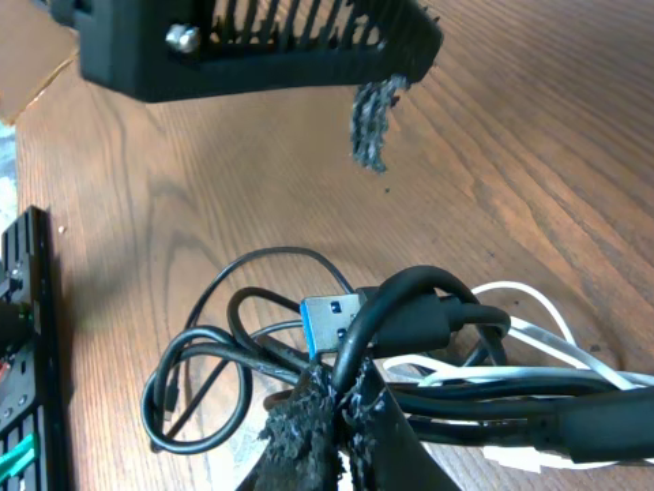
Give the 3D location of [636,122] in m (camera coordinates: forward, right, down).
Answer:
(0.258, 0.183, -0.073)

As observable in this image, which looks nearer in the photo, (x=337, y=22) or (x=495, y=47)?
(x=337, y=22)

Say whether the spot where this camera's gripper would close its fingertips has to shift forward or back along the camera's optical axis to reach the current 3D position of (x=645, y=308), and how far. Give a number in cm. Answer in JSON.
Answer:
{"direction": "forward", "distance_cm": 12.3}

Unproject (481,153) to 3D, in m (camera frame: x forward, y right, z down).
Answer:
(0.301, 0.106, -0.063)

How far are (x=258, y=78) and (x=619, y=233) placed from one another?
0.717 feet

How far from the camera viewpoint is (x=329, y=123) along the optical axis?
388 mm

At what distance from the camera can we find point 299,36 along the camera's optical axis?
112 mm

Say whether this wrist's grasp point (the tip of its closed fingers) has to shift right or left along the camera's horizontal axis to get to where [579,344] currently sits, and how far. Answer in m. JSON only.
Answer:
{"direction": "right", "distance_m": 0.130}

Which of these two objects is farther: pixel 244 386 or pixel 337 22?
pixel 244 386

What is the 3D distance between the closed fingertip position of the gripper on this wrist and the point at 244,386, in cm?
22.5

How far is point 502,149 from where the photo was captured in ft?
0.964

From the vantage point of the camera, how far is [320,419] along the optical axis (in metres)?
0.074

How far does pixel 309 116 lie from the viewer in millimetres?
404

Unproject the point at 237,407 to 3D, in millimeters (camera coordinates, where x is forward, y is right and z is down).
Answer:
(287, -58, 105)

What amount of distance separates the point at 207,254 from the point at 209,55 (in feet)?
0.984

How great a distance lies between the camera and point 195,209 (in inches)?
16.99

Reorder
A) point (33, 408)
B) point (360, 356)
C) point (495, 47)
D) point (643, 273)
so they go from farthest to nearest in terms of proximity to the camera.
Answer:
point (33, 408) > point (495, 47) > point (643, 273) > point (360, 356)

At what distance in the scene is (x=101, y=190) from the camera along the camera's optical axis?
539 millimetres

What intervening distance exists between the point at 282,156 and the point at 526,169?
20.8 centimetres

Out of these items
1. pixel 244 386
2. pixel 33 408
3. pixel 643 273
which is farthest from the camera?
pixel 33 408

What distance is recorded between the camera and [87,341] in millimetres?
427

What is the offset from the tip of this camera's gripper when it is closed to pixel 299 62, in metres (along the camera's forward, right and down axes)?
(0.017, -0.007, -0.081)

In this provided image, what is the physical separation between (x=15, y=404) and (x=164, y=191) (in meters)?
0.240

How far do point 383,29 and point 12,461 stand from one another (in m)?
0.444

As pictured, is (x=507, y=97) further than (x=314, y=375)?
Yes

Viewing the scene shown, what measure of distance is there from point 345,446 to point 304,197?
306 millimetres

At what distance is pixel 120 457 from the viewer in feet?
1.132
